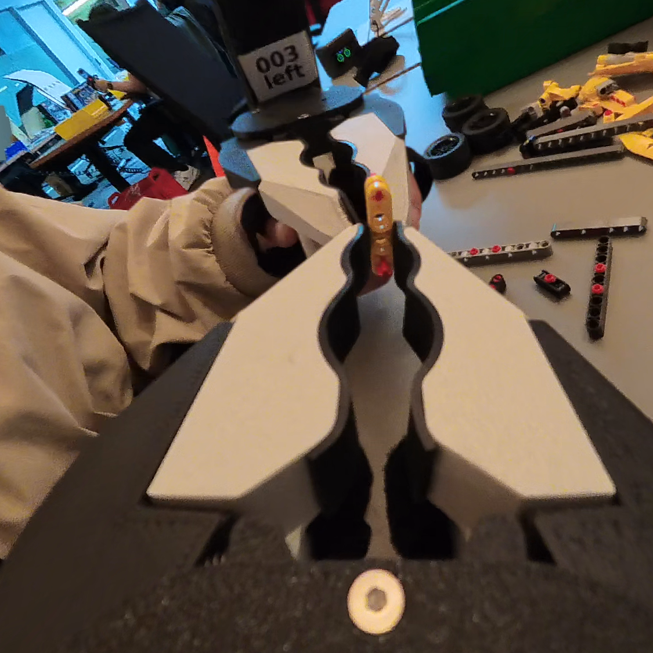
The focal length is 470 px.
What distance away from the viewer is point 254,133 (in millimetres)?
230

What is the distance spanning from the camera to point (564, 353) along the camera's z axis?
0.273 feet

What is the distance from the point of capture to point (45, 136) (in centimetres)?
357.2

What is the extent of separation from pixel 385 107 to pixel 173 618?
226 millimetres

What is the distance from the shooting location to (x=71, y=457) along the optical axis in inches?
13.61

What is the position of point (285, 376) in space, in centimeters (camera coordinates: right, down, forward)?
(-0.6, 0.8, 8.6)

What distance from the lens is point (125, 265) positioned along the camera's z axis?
1.354 feet

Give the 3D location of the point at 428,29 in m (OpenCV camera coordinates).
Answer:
(0.102, -0.297, 0.426)

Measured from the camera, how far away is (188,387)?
0.281 ft

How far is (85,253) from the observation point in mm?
412

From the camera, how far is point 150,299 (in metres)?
0.390

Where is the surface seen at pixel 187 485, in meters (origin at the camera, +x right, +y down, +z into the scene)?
(-0.019, 0.021, 0.071)

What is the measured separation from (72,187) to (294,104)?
14.824ft

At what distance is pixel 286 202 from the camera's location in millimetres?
179
